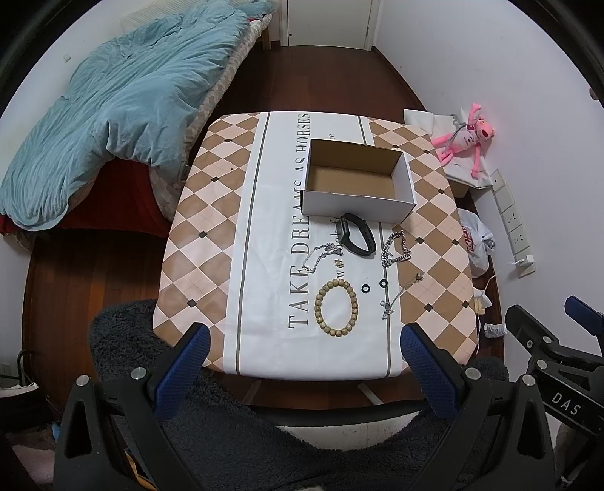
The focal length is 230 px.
The spot at pixel 321,311 to the spot at pixel 132,255, how far (millimeters)? Reply in plain English.
Between the spot at pixel 321,311 and the spot at pixel 132,255, the distance is 941 mm.

How far is the spot at pixel 213,171 from me, looking through this camera (millimeters)? Reply in plain English.
From the viewpoint of this photo, the spot at pixel 213,171 is 430 mm away.

Find the distance between the spot at pixel 321,311 and the camera. Use millimeters. Reply in plain English.
From the look of it, the spot at pixel 321,311 is 339 mm from the camera.

What depth would a depth sensor at the camera report for the spot at pixel 336,267 (millimeters)? Reply in plain English.
Measured from the camera, the spot at pixel 336,267 is 364 mm away.

Q: distance between the spot at pixel 336,267 and the spot at pixel 213,171 (millimeters)? Reply in plain English.
A string stretched from the spot at pixel 336,267 to the spot at pixel 213,171 would measure 314 mm.

How far does the spot at pixel 385,432 lie from the point of view of this shot (millimeters)? Reply in plain English.
From the look of it, the spot at pixel 385,432 is 282 mm from the camera.

